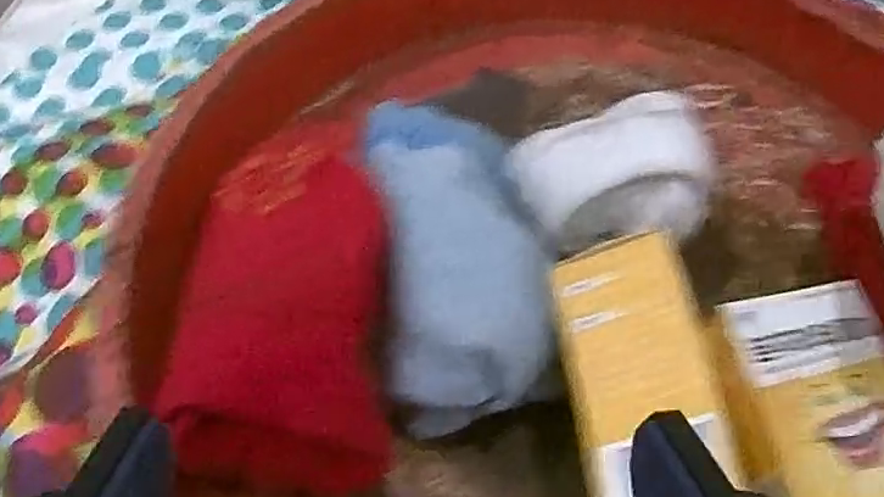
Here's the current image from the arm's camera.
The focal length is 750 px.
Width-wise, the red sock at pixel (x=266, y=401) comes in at five centimetres.
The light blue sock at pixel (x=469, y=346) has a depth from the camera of seventeen centimetres.
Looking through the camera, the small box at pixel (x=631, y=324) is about seventeen centimetres away.
